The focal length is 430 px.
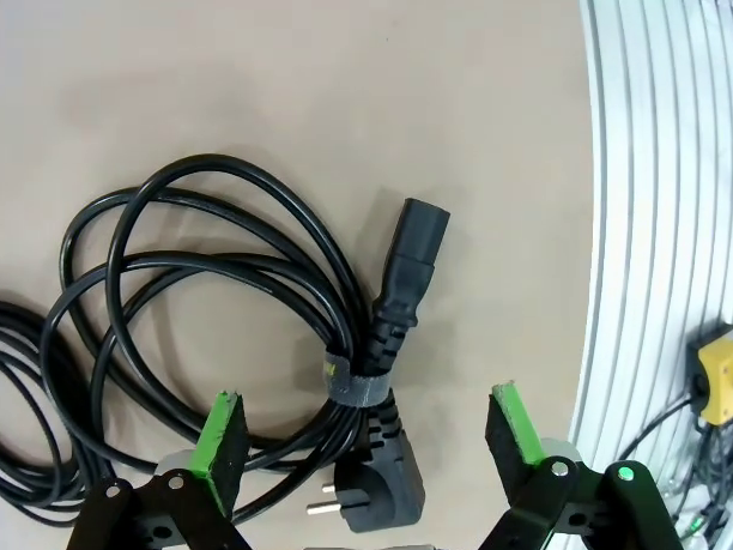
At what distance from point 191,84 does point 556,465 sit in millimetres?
172

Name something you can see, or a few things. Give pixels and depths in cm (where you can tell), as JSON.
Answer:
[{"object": "grey band", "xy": [346, 387]}, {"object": "yellow stop button", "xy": [728, 374], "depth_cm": 30.7}, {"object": "coiled black power cable", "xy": [405, 266]}]

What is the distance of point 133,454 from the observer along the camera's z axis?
0.178 metres

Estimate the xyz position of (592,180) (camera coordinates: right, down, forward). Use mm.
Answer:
(95, -40, 163)

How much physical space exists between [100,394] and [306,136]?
141mm

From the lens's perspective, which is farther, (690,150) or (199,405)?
(690,150)

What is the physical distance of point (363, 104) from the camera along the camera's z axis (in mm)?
151

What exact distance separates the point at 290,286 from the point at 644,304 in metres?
0.338

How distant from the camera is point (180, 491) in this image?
0.290ft

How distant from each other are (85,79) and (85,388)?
135mm

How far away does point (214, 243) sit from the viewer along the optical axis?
0.159 metres

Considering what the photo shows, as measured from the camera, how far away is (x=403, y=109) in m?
0.152

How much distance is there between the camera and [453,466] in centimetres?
19.1

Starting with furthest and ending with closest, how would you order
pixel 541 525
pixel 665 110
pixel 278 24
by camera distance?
1. pixel 665 110
2. pixel 278 24
3. pixel 541 525

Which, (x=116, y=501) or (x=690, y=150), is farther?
(x=690, y=150)

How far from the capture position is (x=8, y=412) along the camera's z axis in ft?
0.552

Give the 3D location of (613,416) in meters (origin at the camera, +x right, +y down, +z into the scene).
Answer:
(0.247, 0.140, 0.370)

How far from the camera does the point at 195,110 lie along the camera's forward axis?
0.147 m
